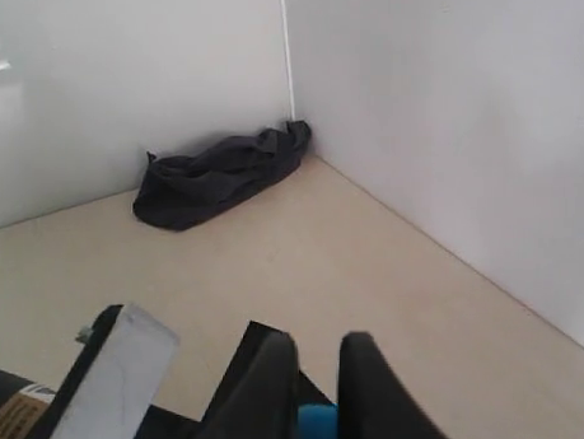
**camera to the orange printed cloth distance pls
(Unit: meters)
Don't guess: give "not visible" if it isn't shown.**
not visible

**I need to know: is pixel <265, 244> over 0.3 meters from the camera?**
yes

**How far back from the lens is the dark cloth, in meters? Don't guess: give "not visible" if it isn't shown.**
0.772 meters

